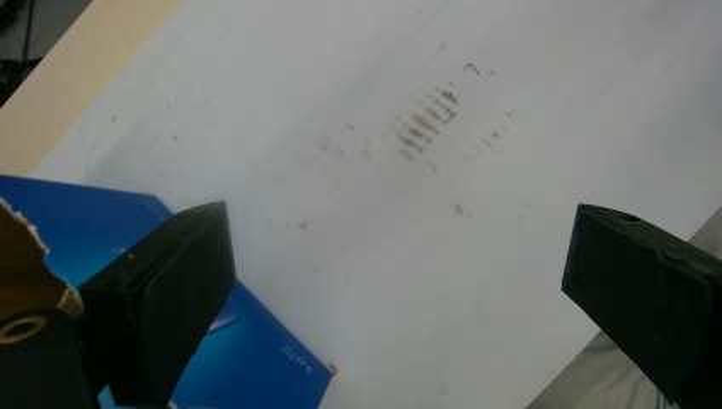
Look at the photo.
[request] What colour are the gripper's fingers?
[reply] Black
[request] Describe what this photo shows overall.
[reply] The photo looks down at a pale, flat surface with scattered brown marks on it. A blue box with a torn edge is at the lower left. Two gripper fingers reach in from the left and right sides.
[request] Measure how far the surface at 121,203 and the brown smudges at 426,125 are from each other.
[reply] 26.9 cm
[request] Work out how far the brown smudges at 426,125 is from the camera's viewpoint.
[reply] 33.9 cm
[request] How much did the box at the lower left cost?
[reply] The photo can't tell us what the box cost.
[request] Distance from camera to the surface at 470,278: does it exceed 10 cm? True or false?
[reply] true
